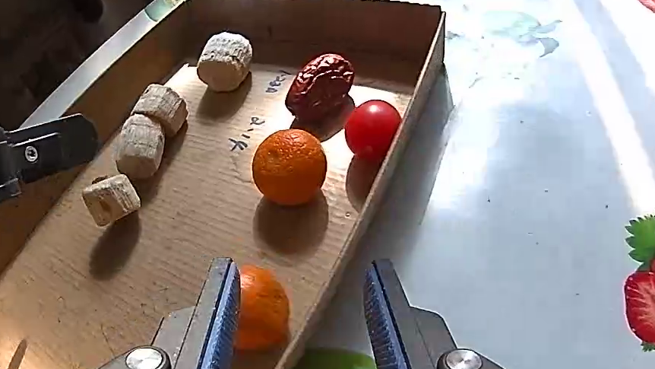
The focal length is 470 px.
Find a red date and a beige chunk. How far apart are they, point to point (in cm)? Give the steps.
Red date: pixel (324, 82), depth ≈ 25.6 cm
Beige chunk: pixel (226, 55), depth ≈ 28.8 cm
Difference across the image ≈ 6.4 cm
Depth difference = 28.8 − 25.6 = 3.2 cm
Straight-line distance = √(difference across the image² + depth difference²) = √(6.4² + 3.2²) = 7.2 cm
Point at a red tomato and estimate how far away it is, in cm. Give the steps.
Location: (370, 127)
Edge pixels: (357, 156), (383, 100)
Apparent span = √((383 − 357)² + (156 − 100)²) = 62 px
Actual span ≈ 3.0 cm
Depth = focal length × actual span ÷ apparent span = 470 × 3.0 ÷ 62 = 22.7 cm
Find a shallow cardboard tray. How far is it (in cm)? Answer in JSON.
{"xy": [45, 295], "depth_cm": 22.4}
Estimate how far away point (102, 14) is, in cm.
178.1
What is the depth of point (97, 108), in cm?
30.1
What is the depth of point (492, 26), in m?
0.294
